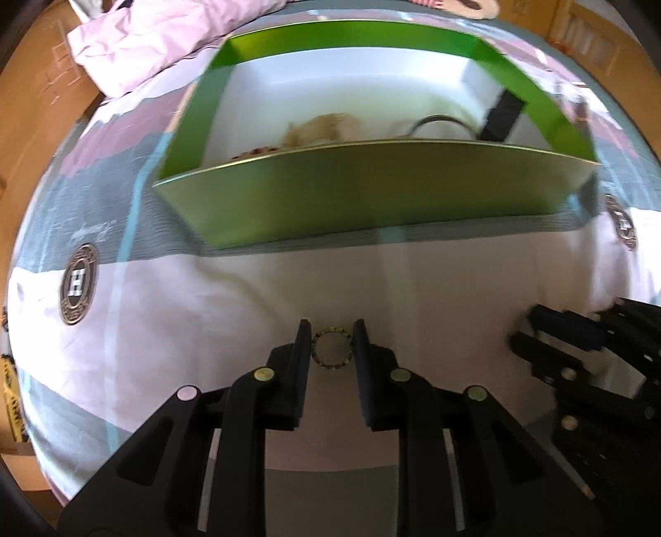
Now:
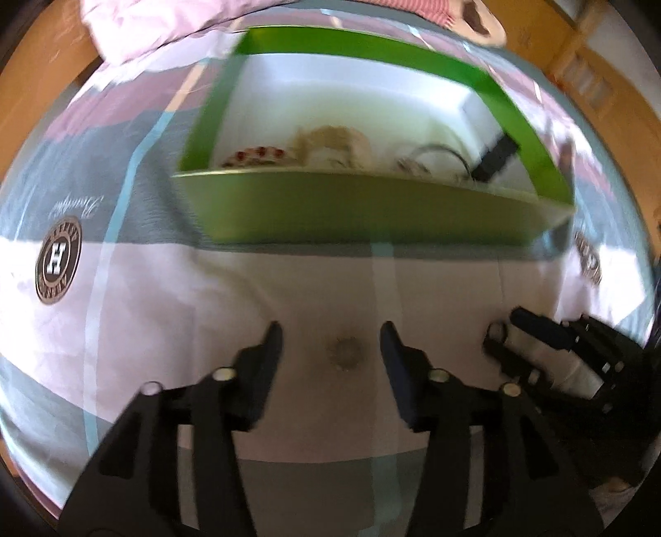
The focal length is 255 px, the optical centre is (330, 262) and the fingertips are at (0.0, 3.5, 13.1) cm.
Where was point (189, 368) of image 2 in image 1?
[197, 376]
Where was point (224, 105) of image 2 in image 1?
[213, 113]
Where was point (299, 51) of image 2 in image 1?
[285, 51]
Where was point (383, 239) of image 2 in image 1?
[391, 222]
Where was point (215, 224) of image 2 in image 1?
[213, 229]
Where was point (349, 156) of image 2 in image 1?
[343, 139]
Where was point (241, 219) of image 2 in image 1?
[238, 219]
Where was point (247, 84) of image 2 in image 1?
[236, 92]
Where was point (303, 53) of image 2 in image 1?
[289, 52]
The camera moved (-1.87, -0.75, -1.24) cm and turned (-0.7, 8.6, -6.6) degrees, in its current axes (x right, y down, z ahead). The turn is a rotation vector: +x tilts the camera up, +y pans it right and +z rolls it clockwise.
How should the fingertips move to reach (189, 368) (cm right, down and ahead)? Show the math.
In image 1: (197, 376)
Lens distortion: large, but it has little effect on this depth
Without the rotation = (197, 376) rotated by (0.7, -8.6, 6.6) degrees = (131, 364)
Shift in x = 131 - 189 = -58 px
Pixels from centre = 131 - 330 = -199 px
Depth = (focal length · move right - pixels from centre · move ahead) / shift = (255 · (-1.87) - (-199) · (-1.24)) / (-58) = (-476.85 - 246.76) / (-58) = -723.61 / (-58) = 12.5 cm
Right of the camera ≈ -8.4 cm
Down from the camera ≈ 6.3 cm
From the fingertips = (right, down, depth) - fingertips = (-8.4, 6.3, 12.5) - (0.0, 3.5, 13.1) = (-8.4, 2.8, -0.6) cm
Would the fingertips close on that exact spot? no
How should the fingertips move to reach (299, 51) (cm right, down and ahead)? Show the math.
In image 1: (285, 51)
Lens distortion: large, but it has little effect on this depth
Without the rotation = (285, 51) rotated by (0.7, -8.6, 6.6) degrees = (270, 33)
Shift in x = 270 - 299 = -29 px
Pixels from centre = 270 - 330 = -60 px
Depth = (focal length · move right - pixels from centre · move ahead) / shift = (255 · (-1.87) - (-60) · (-1.24)) / (-29) = (-476.85 - 74.4) / (-29) = -551.25 / (-29) = 19.0 cm
Right of the camera ≈ -3.1 cm
Down from the camera ≈ -21.4 cm
From the fingertips = (right, down, depth) - fingertips = (-3.1, -21.4, 19.0) - (0.0, 3.5, 13.1) = (-3.1, -24.9, 5.9) cm
Would the fingertips close on that exact spot? no
